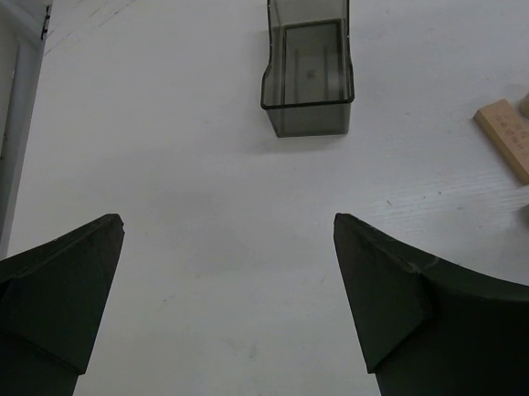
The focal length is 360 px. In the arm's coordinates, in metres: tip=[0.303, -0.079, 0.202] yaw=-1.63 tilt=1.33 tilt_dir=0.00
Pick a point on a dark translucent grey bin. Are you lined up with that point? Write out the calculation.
Dark translucent grey bin: pixel (308, 78)
Spot straight below the gripper: (286, 286)
Offset right in the picture ≈ 0.039 m
Offset up in the picture ≈ 0.216 m
Picture right, in the arm's axes = (cos(yaw), sin(yaw)) = (cos(-1.63), sin(-1.63)) = (-0.059, -0.998)
Picture up, in the arm's axes = (-sin(yaw), cos(yaw)) = (0.998, -0.059)
Move = offset right × picture right + offset up × picture up = 0.039 × (-0.059, -0.998) + 0.216 × (0.998, -0.059) = (0.213, -0.052) m
Goal = tip + move = (0.303, -0.079) + (0.213, -0.052) = (0.516, -0.131) m
Length of the move = √(0.213² + (-0.052)²) = 0.219 m
Lined up (within 0.02 m)? 0.219 ≥ 0.02, so no
